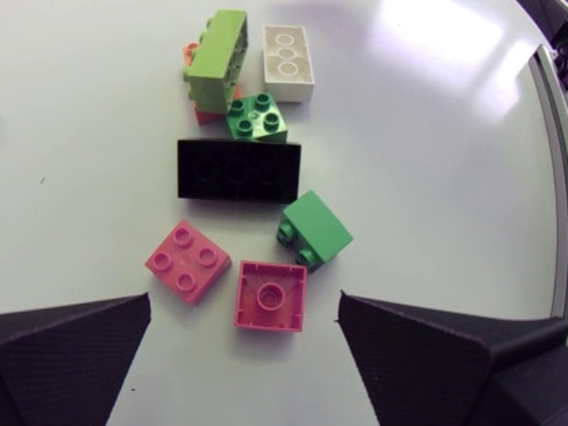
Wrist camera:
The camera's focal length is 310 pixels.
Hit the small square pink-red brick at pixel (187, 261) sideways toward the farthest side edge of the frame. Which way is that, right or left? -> Right
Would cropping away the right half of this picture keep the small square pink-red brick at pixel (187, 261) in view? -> Yes
